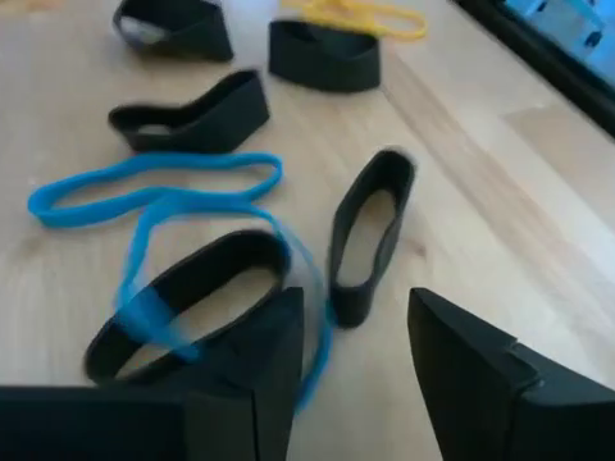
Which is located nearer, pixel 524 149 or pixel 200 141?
pixel 200 141

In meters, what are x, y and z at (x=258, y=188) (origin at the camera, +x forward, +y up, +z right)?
(0.142, 0.014, -0.017)

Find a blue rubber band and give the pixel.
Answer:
(159, 205)

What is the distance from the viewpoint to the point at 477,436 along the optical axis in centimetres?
6.9

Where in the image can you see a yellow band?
[364,16]

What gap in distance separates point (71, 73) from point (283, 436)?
17.3 cm

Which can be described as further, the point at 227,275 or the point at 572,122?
the point at 572,122

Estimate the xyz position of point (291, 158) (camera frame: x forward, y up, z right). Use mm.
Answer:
(158, 27, -6)

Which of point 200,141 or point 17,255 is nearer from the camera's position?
point 17,255

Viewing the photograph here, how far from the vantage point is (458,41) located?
227 millimetres

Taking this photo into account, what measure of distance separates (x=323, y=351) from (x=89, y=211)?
8.4cm

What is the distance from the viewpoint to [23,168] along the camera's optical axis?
14.3cm

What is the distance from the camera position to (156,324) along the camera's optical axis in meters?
0.112

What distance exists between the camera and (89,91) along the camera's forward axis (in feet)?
0.561

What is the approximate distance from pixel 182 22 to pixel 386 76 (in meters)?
0.098

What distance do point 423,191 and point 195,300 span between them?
9.0 cm

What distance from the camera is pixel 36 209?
128 millimetres

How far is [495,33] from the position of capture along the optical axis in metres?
0.241

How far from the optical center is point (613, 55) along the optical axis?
1.724 m
